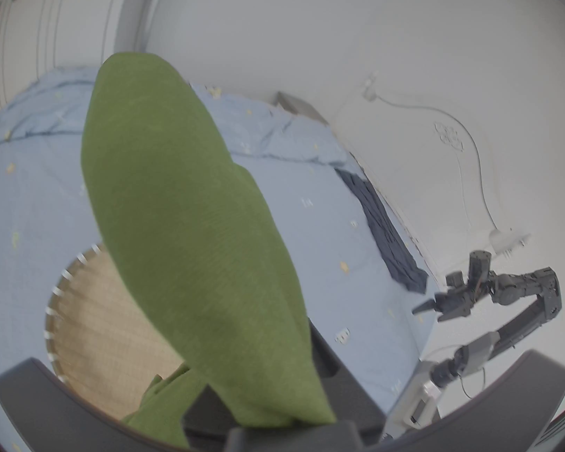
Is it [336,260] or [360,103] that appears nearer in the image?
[336,260]

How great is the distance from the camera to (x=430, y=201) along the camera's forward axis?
86.2 centimetres

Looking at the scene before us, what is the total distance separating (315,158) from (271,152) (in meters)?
0.258

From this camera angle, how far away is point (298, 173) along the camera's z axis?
0.699m

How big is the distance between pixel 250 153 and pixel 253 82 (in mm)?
1127

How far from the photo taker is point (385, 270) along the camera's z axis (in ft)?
2.069

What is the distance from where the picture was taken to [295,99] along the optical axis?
1.425m

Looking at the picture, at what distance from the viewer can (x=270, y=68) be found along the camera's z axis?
116.5cm

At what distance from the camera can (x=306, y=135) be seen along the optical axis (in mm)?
801

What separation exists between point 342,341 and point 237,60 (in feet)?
5.642

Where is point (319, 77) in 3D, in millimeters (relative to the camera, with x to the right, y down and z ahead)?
(359, -1389, 1371)

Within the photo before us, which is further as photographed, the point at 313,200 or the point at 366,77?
the point at 366,77

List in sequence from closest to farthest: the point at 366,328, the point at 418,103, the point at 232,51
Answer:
the point at 366,328 → the point at 418,103 → the point at 232,51

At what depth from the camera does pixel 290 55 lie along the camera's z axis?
111.0 cm

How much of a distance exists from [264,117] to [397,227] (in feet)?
2.968

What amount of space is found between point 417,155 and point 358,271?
86.3 cm

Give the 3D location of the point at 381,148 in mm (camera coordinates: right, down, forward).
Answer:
(667, -512, 1055)

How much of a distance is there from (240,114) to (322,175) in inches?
17.32

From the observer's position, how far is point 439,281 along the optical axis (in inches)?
32.57

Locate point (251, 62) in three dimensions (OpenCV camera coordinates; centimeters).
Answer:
(-23.6, -126.3, 107.1)

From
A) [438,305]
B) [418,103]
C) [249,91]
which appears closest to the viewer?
[438,305]

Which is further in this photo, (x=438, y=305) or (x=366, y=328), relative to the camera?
(x=366, y=328)

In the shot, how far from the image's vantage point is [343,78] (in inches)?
47.27
